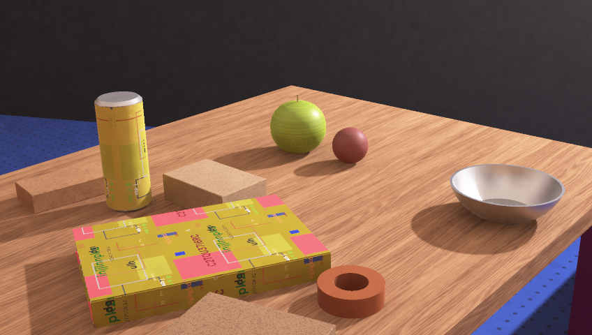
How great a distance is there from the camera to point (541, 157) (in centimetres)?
100.2

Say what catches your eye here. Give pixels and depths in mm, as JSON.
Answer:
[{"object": "box", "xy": [61, 187], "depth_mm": 869}, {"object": "bowl", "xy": [506, 192], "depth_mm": 868}, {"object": "can", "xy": [123, 151], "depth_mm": 824}]

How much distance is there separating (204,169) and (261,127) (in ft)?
0.897

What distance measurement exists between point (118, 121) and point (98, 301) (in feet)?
0.824

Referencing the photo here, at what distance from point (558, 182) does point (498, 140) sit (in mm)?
252

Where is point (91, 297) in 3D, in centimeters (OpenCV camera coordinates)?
(-17.6, 11.2, 62.8)

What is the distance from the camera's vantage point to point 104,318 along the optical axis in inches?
24.88

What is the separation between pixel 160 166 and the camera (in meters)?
0.995

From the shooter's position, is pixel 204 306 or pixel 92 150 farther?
pixel 92 150

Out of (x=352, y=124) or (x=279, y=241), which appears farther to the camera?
(x=352, y=124)

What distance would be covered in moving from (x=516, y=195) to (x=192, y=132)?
1.651 ft

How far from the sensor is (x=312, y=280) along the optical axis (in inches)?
27.57

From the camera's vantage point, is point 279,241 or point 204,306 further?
point 279,241

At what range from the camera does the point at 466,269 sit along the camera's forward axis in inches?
28.21

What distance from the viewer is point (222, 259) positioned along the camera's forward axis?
2.259 feet

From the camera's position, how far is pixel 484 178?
0.875 m

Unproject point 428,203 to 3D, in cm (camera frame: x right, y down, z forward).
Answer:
(15.7, 4.3, 86.5)

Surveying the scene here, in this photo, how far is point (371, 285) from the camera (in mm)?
654
